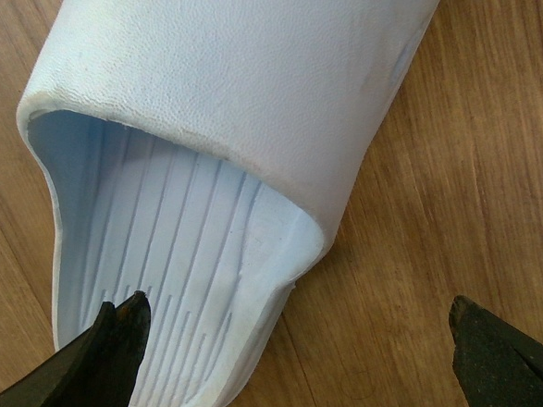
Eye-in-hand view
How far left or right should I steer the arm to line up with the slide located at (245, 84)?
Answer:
0.5 inches left.
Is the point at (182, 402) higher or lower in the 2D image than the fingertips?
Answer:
Lower.
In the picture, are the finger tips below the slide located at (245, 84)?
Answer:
Yes.
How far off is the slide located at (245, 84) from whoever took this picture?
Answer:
Approx. 2.8 inches.
